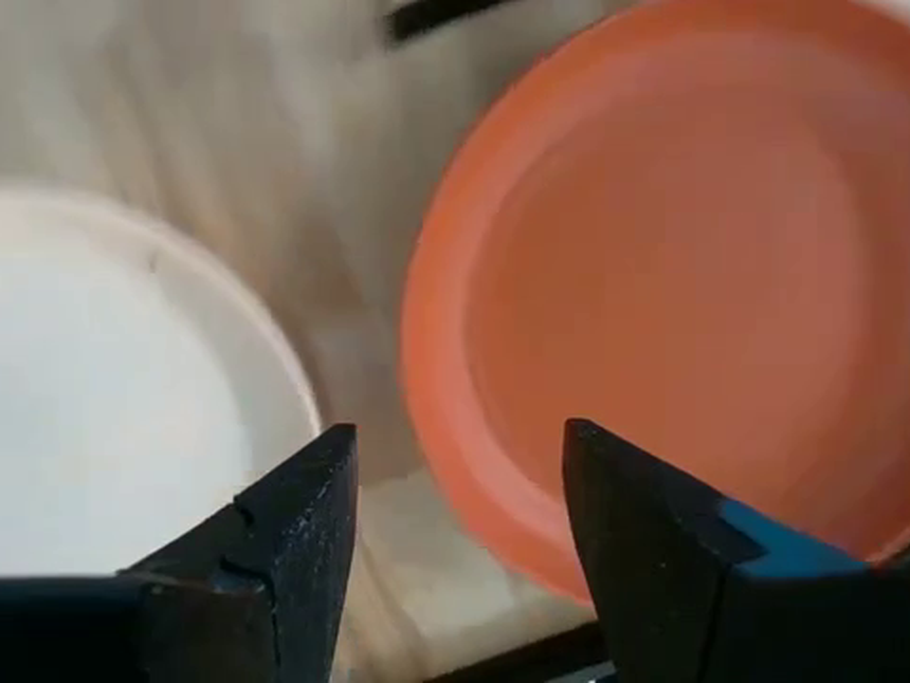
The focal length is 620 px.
Say which of the cream-peach plate located at (35, 382) and the terracotta plate located at (696, 268) is closer to the gripper's fingertips. Answer in a sentence. Between the terracotta plate located at (696, 268) and the cream-peach plate located at (35, 382), the end-of-arm tool is nearest to the terracotta plate.
